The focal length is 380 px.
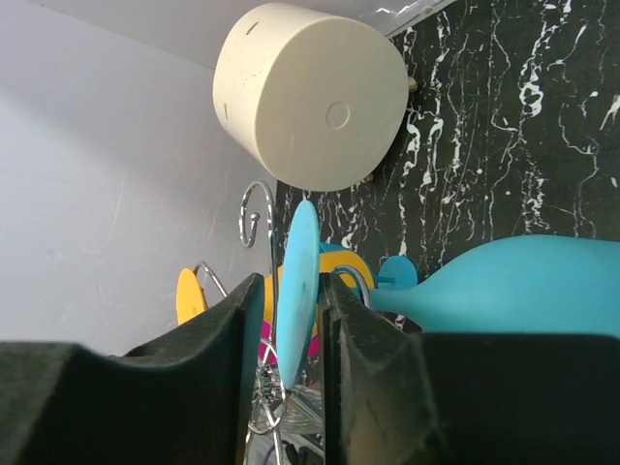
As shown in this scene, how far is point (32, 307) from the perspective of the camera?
0.638 metres

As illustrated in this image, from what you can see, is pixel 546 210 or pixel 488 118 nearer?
pixel 546 210

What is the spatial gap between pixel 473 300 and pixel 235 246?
743 millimetres

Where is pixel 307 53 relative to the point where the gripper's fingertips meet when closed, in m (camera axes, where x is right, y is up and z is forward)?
(0.004, 0.229, 0.293)

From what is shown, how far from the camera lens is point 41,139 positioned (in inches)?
25.42

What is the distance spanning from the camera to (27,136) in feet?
2.083

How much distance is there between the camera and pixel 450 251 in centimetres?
49.7

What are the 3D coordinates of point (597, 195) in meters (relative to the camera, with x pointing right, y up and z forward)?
(0.282, 0.040, 0.371)

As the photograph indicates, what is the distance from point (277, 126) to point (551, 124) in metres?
0.311

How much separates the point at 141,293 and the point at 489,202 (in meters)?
0.632

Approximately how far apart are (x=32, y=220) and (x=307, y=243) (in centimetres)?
67.3

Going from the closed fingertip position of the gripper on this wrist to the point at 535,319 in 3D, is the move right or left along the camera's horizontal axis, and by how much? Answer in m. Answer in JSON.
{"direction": "right", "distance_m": 0.093}

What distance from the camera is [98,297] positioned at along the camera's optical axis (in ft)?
2.285

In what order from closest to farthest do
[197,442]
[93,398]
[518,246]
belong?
[93,398] → [197,442] → [518,246]

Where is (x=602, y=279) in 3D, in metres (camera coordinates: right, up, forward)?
(0.109, -0.016, 0.141)

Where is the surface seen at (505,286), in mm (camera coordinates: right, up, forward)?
(76, -20, 148)

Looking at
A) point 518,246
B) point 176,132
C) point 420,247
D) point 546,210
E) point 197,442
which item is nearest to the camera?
point 197,442

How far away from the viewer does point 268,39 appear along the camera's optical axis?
1.491 feet

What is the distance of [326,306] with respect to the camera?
11.0cm

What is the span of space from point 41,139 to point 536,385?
0.800m

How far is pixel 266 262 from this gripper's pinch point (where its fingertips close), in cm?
76.0

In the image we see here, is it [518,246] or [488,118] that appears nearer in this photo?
[518,246]

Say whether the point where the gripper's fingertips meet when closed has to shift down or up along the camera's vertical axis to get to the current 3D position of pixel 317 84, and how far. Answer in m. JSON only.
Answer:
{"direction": "up", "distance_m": 0.203}

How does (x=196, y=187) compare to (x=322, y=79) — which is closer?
(x=322, y=79)

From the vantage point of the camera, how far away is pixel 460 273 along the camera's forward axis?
6.23 inches

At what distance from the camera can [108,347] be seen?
70.6 centimetres

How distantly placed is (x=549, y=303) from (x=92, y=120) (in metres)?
0.773
